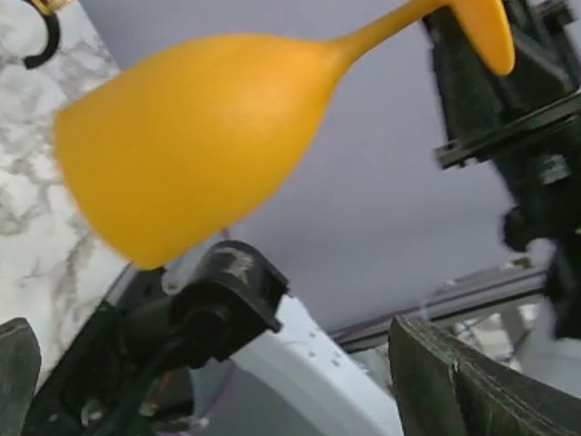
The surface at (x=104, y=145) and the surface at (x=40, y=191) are 29.7 centimeters apart.
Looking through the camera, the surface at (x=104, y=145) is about 22.3 centimeters away.
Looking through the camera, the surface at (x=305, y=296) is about 83.0 centimeters away.
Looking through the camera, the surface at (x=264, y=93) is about 22.4 centimeters away.
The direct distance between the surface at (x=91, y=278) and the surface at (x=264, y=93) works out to 33.9 centimeters.
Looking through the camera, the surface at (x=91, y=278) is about 50.6 centimeters away.
